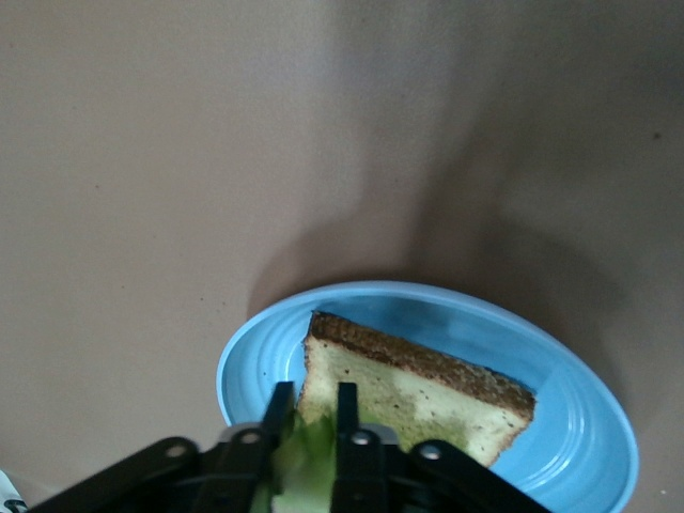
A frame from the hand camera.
Prompt: Range to the surface at column 558, row 430? A rough figure will do. Spell it out.
Response: one hundred ninety millimetres

Prompt: Can you tell how far the surface at column 322, row 429 is from the camera? A rough figure will do. Spell it out.
Response: one hundred fifty millimetres

Prompt: If you measured from the camera, would the leaf at column 314, row 449 or the bread slice at column 416, row 385 be closer?
Response: the leaf

Prompt: Which is nearer to the camera, would you say: the blue plate at column 577, row 428 or the surface at column 495, row 206?
Response: the surface at column 495, row 206

Prompt: Estimate how far from the lens the surface at column 141, row 88 is. A rough figure will do. Spell it out.
Response: one hundred sixty-nine millimetres

